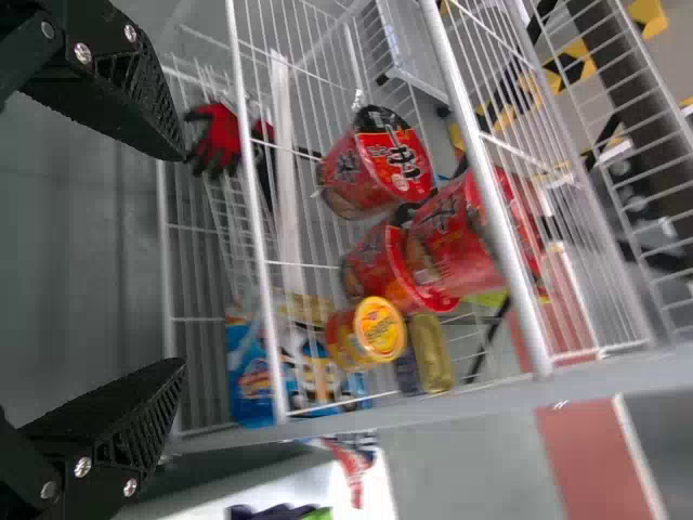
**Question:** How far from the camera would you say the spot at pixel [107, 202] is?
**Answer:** Approximately 80.3 centimeters.

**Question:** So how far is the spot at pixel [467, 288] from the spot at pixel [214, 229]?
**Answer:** Approximately 62.4 centimeters.

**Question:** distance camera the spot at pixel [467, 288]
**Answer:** Approximately 45.3 centimeters.

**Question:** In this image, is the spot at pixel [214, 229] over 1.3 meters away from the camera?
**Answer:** No.

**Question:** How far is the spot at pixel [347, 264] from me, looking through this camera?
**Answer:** Approximately 55.3 centimeters.

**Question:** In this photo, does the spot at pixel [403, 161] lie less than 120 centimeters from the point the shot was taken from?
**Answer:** Yes.

